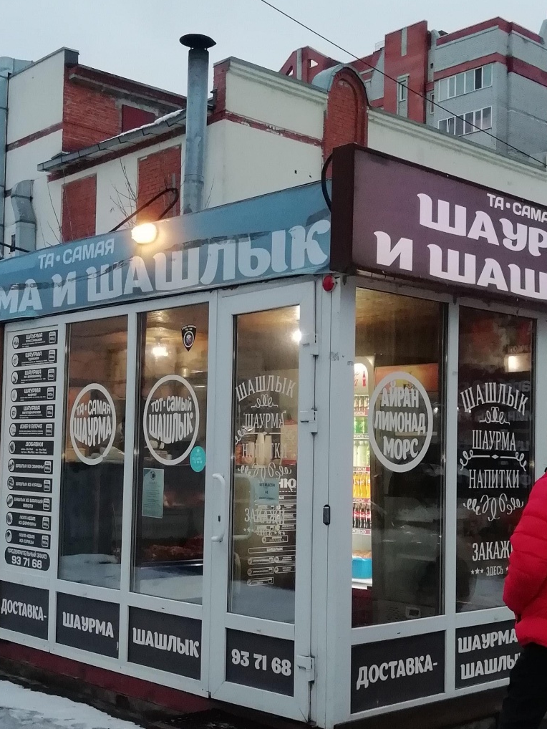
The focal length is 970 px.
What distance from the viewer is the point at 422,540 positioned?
5672mm

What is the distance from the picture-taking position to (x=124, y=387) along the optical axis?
21.2ft

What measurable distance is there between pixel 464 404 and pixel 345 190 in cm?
159

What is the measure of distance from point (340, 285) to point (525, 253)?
1455 millimetres

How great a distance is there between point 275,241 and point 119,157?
54.0 feet

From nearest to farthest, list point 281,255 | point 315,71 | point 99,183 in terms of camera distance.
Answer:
point 281,255 → point 99,183 → point 315,71

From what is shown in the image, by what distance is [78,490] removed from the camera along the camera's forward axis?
677 centimetres

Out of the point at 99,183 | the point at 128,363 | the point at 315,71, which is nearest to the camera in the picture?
the point at 128,363

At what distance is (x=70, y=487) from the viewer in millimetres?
6806

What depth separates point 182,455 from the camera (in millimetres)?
5954

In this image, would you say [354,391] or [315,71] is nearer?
[354,391]

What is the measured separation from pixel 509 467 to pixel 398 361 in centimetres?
107

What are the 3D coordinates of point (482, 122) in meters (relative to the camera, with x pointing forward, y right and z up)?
(42.80, 9.09, 10.47)

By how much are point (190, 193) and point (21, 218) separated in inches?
368

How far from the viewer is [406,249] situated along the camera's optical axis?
521 cm

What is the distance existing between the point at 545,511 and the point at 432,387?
1806 millimetres

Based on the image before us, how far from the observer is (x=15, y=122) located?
24.1 m

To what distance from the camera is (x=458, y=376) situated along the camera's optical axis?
5.72 m

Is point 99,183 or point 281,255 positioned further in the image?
point 99,183

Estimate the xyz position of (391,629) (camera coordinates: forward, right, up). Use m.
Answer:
(5.18, 0.64, -1.42)

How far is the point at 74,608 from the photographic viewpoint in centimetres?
658

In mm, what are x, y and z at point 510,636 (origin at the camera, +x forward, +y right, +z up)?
(5956, 1465, -1682)

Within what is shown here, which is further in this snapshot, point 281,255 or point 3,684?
point 3,684
